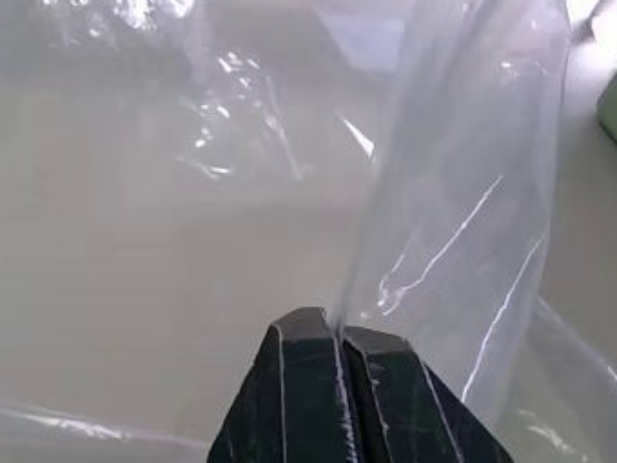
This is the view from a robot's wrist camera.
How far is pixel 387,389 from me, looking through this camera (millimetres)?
Around 75 millimetres

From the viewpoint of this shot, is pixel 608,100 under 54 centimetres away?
Yes

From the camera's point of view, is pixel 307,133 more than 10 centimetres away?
Yes

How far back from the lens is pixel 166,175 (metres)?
Around 0.221 metres

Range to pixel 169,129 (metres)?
Around 0.237 metres

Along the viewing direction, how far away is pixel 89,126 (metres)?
Around 0.224 metres

